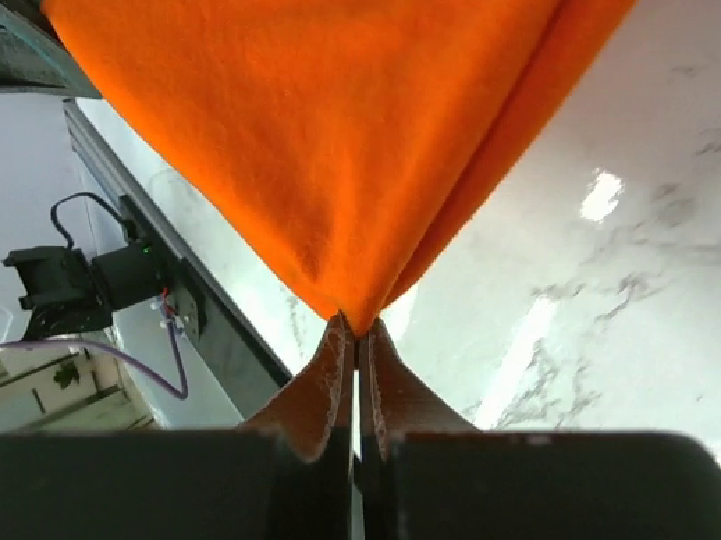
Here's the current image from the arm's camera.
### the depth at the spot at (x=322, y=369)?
~4 in.

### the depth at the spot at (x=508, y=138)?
~6 in.

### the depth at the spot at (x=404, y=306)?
~11 in.

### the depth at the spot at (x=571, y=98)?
~7 in.

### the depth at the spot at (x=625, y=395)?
~8 in.

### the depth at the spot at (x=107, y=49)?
~7 in.

